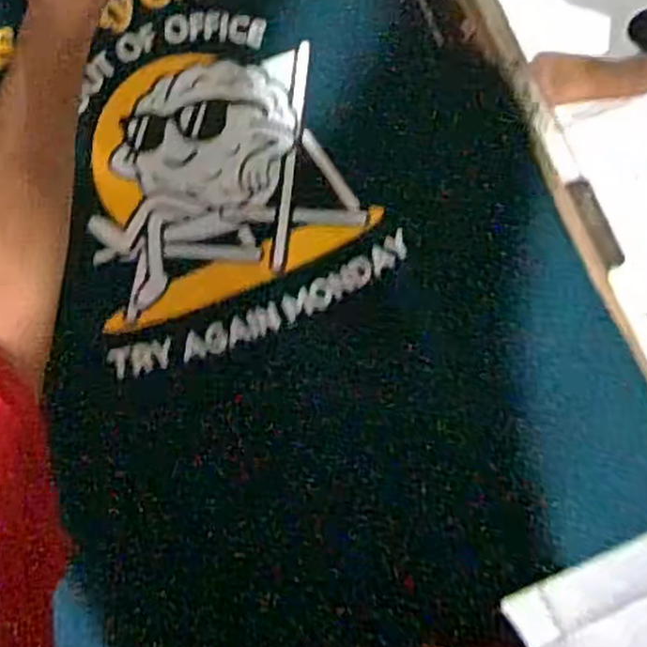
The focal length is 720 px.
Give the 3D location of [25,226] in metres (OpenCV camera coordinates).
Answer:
(-0.167, -0.052, 0.380)

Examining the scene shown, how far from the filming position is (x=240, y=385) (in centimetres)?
64.1

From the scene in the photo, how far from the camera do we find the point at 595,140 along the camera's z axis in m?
1.512

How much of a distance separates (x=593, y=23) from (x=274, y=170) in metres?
1.113

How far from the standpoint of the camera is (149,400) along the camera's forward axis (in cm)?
61.7

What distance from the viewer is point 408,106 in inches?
26.11

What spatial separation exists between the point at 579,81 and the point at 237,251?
3.576ft

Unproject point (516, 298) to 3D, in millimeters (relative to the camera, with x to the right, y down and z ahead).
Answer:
(158, -32, 698)

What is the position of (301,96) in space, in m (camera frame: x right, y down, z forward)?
(-0.019, -0.202, 0.626)

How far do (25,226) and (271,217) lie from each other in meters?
0.282

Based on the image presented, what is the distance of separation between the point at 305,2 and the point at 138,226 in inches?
10.01

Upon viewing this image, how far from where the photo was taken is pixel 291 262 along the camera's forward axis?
0.637 meters

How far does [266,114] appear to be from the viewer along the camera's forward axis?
621 mm

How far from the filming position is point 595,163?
1.535 m

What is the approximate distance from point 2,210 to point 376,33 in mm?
404

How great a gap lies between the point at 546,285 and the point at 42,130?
1.550 feet

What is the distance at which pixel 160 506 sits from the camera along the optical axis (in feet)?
2.019

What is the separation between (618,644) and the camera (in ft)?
5.395
